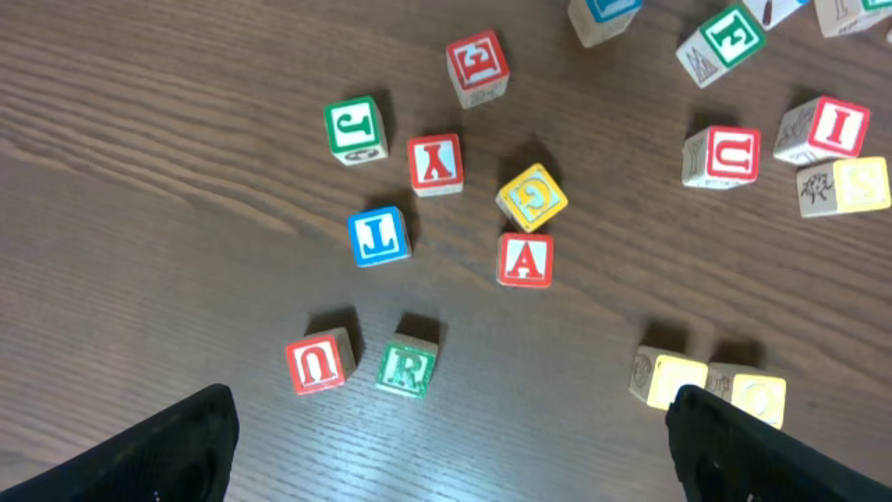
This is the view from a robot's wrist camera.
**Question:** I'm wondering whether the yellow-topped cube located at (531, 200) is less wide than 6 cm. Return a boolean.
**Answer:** True

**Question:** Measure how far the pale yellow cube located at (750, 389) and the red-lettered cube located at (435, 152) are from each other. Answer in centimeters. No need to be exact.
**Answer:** My estimate is 23 cm.

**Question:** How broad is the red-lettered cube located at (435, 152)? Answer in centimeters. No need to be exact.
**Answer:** It's about 3 cm across.

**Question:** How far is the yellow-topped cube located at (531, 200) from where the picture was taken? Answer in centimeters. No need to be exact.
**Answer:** Looks like 26 cm.

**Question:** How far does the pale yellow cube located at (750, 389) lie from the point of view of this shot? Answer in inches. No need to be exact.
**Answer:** About 10 in from the camera.

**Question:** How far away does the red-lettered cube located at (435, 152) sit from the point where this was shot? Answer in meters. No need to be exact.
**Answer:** The red-lettered cube located at (435, 152) sits about 0.26 m away.

